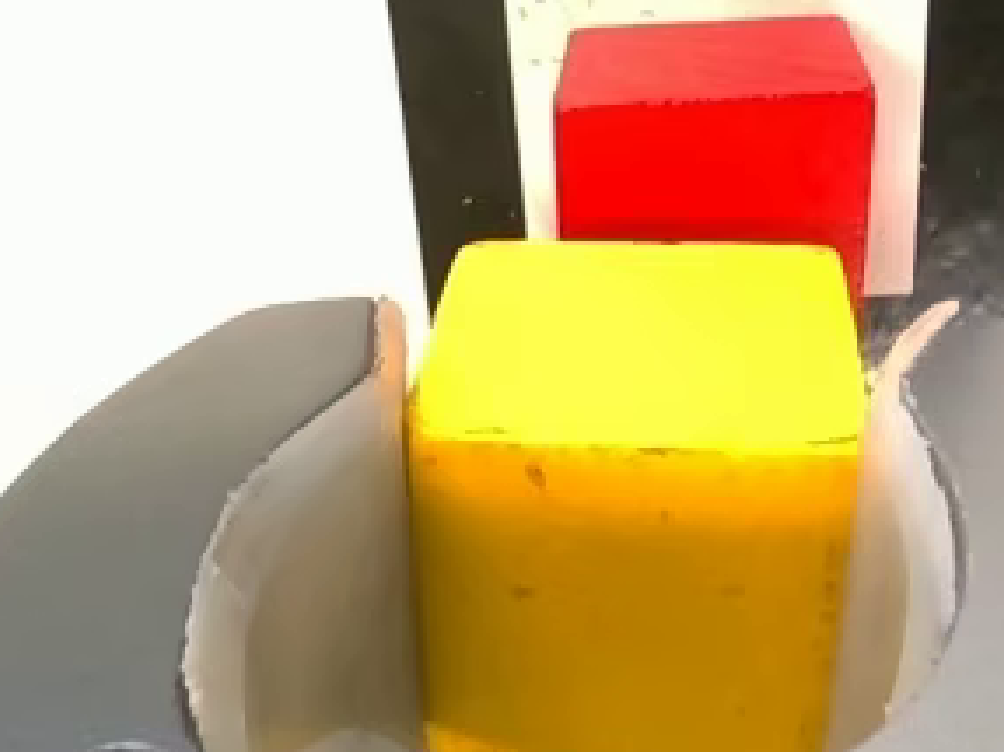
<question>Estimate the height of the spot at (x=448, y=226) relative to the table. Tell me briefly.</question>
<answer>It's 0.0 centimeters up.</answer>
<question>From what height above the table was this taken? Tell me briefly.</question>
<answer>It's 21.2 centimeters up.</answer>
